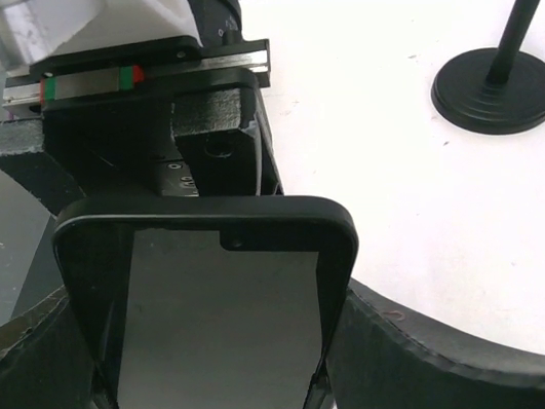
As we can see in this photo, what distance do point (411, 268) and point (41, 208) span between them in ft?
1.27

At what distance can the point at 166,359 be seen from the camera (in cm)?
12.4

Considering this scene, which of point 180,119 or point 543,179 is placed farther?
point 543,179

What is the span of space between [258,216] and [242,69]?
48 millimetres

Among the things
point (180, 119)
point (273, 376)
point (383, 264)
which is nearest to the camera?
point (180, 119)

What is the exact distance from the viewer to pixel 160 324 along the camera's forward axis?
0.11 m

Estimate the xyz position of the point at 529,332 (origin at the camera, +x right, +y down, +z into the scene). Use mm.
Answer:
(190, 96, 353)

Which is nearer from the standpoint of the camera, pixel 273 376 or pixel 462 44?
pixel 273 376

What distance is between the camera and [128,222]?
8.9 centimetres

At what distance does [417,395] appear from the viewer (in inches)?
3.65

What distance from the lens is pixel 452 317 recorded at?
36.4 cm

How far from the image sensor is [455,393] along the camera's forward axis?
0.266 feet

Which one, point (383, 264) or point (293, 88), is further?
point (293, 88)

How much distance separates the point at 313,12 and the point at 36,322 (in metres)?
0.60

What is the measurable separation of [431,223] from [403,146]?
9.2cm

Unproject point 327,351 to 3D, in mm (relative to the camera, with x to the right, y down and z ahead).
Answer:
(16, 43, 130)

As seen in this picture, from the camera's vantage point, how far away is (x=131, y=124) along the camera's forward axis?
0.12 meters

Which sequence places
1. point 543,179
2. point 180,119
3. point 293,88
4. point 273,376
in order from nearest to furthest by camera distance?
point 180,119, point 273,376, point 543,179, point 293,88

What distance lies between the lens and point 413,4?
591 millimetres

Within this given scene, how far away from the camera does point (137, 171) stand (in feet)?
0.48

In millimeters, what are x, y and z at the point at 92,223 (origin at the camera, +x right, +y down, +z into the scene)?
(-37, 4, 88)
